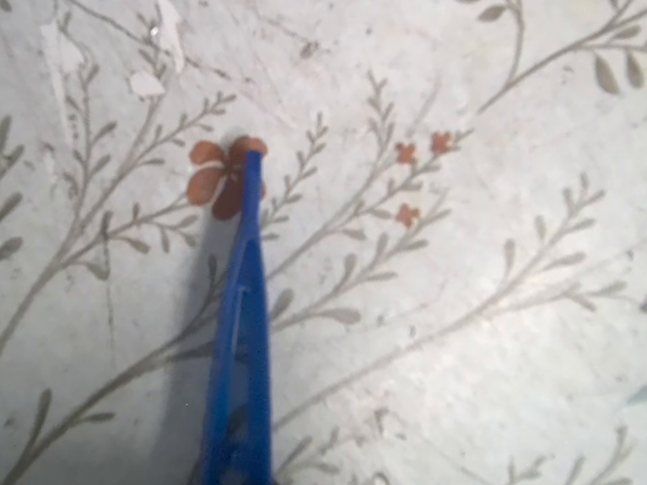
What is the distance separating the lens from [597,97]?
11.0cm

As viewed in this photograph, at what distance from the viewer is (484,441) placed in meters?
0.11

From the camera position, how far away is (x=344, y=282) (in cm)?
10.2

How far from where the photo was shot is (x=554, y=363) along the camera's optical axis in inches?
4.43

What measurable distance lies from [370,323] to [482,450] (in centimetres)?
3.0

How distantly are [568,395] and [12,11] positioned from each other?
11.5cm

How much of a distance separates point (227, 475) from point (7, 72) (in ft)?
0.24

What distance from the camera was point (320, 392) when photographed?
0.336ft

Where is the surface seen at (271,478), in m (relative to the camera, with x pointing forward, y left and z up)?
(0.099, 0.010, -0.037)

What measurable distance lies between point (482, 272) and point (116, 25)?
0.246 feet

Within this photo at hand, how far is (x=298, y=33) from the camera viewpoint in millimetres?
95

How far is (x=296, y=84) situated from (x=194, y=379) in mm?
50

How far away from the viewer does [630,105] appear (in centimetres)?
11.1

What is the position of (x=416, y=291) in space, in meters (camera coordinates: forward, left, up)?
(0.105, -0.015, -0.008)

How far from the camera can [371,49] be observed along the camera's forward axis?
99mm

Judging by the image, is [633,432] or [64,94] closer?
[64,94]

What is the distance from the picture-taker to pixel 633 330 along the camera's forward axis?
4.55 inches

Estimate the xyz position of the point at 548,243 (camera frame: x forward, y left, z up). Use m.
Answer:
(0.110, -0.039, 0.000)

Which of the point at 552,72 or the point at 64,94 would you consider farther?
the point at 552,72

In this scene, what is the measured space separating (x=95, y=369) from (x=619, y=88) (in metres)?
0.10
